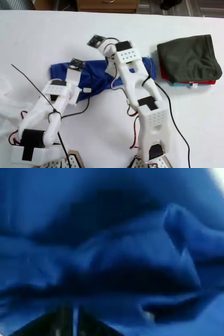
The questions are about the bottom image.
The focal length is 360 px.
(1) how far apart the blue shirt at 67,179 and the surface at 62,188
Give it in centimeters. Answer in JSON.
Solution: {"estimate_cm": 0.4}
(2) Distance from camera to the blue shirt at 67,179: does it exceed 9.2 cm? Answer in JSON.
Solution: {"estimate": true}
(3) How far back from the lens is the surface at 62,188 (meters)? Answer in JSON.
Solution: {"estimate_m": 0.143}
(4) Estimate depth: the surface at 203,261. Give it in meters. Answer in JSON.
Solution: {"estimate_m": 0.155}
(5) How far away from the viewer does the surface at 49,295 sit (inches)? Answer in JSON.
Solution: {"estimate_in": 5.6}
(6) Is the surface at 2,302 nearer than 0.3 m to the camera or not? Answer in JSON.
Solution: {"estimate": true}
